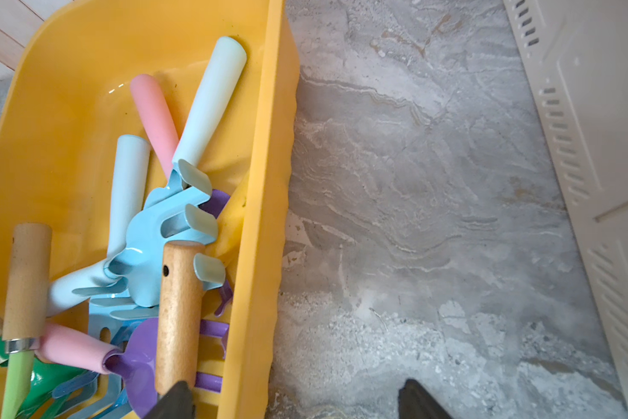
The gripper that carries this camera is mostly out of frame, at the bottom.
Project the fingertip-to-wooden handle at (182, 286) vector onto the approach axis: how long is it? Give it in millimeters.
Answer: About 64 millimetres.
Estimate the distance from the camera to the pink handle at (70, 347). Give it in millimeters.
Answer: About 184 millimetres.
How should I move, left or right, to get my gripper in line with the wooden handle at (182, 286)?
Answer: Left.
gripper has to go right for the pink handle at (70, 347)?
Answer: No.
